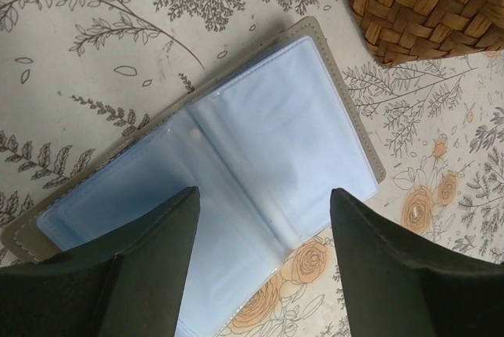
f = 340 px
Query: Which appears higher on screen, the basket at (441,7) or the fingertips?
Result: the basket at (441,7)
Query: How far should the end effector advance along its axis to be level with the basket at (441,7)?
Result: about 7.2 cm
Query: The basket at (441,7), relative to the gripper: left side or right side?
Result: right
